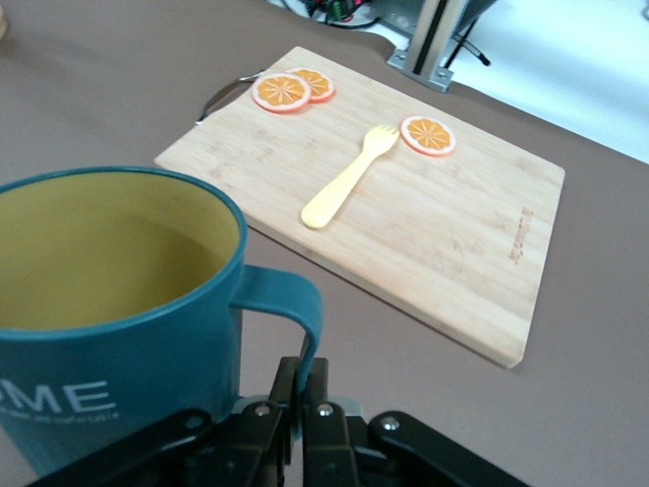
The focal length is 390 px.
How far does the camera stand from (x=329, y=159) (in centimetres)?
36.0

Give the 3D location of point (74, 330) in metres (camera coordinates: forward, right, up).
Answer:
(0.082, -0.053, -0.017)

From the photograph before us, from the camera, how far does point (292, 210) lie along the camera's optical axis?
0.322 meters

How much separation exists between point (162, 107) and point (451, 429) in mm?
380

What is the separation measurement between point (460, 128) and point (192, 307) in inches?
15.49

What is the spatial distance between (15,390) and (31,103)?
380 mm

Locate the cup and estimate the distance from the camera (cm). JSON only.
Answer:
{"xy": [112, 304], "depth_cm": 15.4}

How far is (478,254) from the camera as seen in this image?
0.328m

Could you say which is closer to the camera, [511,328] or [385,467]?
[385,467]

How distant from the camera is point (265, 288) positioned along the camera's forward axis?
4.51 inches

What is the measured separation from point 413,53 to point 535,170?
19.8 cm

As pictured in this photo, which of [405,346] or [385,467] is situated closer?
[385,467]

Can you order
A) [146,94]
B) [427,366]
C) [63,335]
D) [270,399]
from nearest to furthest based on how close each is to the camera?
[63,335] → [270,399] → [427,366] → [146,94]

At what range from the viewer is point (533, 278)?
0.323m

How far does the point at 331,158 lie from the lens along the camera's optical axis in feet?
1.186

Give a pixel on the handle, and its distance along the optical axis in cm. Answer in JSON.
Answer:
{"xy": [294, 304], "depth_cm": 11.3}

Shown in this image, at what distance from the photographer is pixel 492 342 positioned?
28.5cm

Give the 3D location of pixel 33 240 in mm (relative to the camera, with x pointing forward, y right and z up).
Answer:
(128, -97, 2)

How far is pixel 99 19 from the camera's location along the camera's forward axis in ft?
1.479
